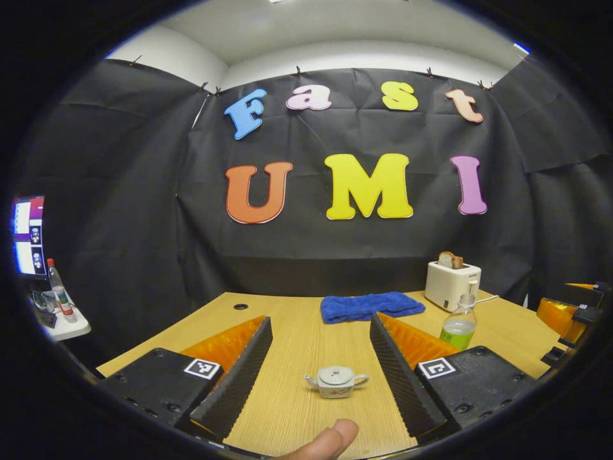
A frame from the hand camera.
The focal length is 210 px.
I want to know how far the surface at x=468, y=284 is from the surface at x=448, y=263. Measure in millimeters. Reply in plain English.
The surface at x=448, y=263 lies at a distance from the surface at x=468, y=284 of about 117 mm.
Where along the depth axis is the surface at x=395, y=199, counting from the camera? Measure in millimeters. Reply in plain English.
The distance from the camera to the surface at x=395, y=199 is 692 mm.
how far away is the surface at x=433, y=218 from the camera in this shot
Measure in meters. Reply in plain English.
Along the camera's viewing axis, the surface at x=433, y=218 is 0.654 m out.
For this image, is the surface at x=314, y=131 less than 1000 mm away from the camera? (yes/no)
yes
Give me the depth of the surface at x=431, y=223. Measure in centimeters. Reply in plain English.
The distance from the camera to the surface at x=431, y=223 is 65.6 cm.
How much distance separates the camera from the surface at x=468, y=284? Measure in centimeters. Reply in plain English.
The distance between the lens and the surface at x=468, y=284 is 42.0 cm.
